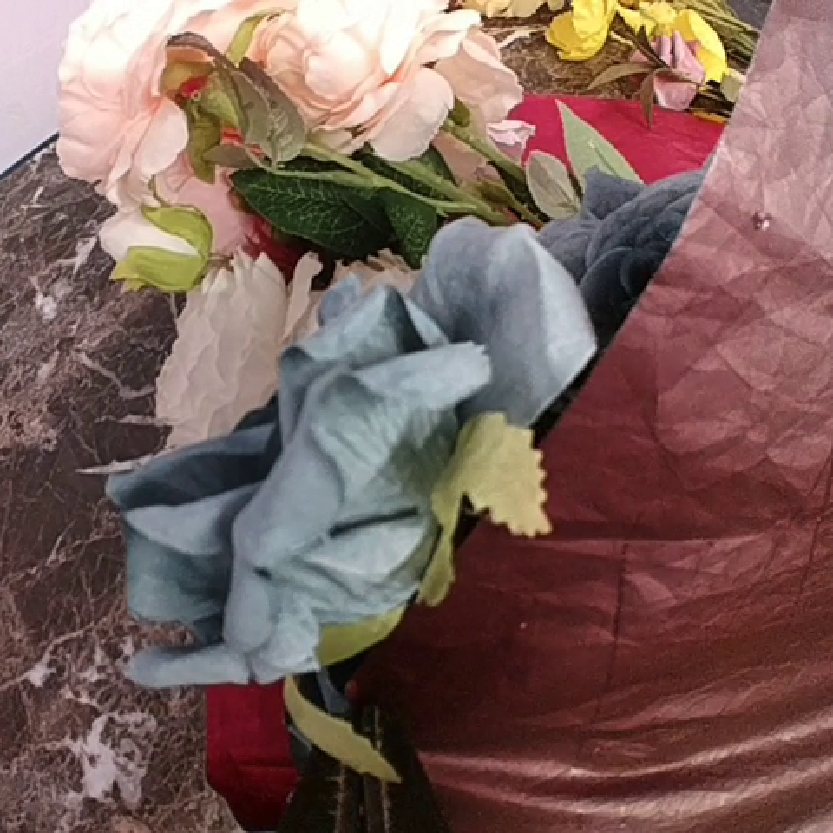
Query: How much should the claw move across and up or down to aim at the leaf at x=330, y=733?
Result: 0.5 cm left, 1.1 cm up
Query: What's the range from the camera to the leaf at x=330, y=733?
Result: 8.0 cm
